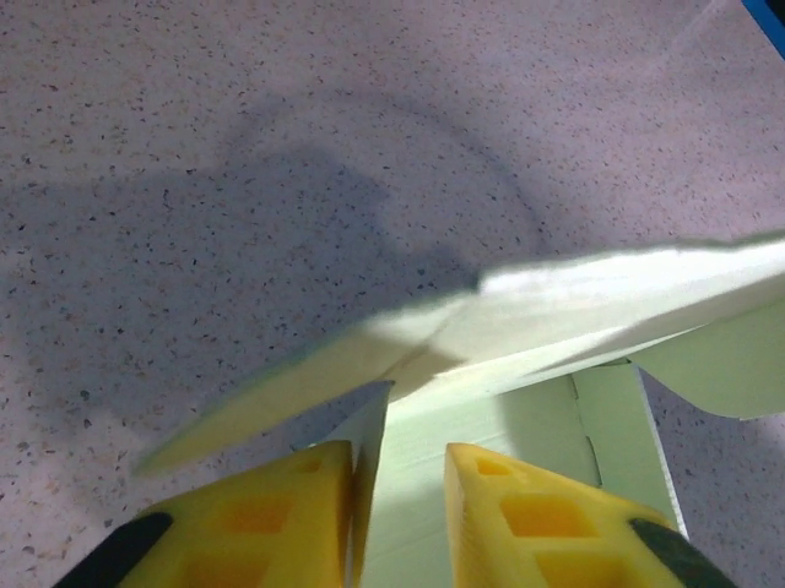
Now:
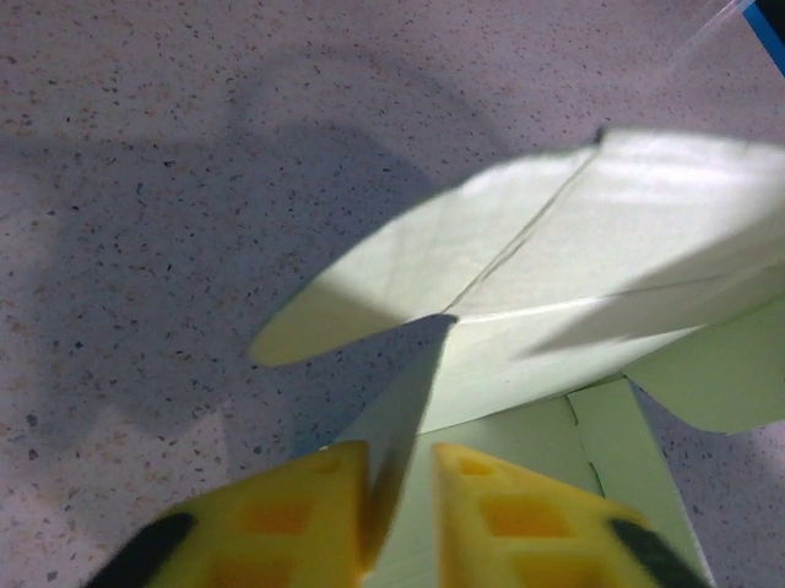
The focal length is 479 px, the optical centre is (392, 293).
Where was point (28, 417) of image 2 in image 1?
[81, 392]
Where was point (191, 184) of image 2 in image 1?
[211, 188]
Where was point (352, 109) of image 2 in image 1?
[353, 113]
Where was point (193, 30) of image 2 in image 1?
[207, 50]
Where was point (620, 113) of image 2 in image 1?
[611, 103]
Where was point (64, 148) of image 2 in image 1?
[100, 162]
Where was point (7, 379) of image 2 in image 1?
[63, 360]
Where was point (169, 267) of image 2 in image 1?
[194, 262]
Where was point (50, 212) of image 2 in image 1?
[91, 218]
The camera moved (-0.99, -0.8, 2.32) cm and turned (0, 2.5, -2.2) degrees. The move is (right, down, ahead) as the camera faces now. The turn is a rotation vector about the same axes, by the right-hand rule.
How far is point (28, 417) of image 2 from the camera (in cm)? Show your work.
Match in image 1: (81, 392)
Lens distortion: small
With the camera's turn undone = (81, 392) rotated by (0, -2.5, 2.2) degrees = (47, 382)
Shift in y = 382 - 417 = -35 px
Pixels from centre = 382 - 293 = 89 px
Depth = (focal length * move down - pixels from centre * move ahead) / shift = (479 * (-0.8) - 89 * 2.32) / (-35) = (-383.2 - 206.48) / (-35) = -589.68 / (-35) = 16.8 cm
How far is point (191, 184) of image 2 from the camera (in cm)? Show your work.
Match in image 1: (211, 188)
Lens distortion: small
With the camera's turn undone = (211, 188) rotated by (0, -2.5, 2.2) degrees = (191, 179)
Shift in y = 179 - 184 = -5 px, too small to triangulate
Estimated depth ~ 22.2 cm
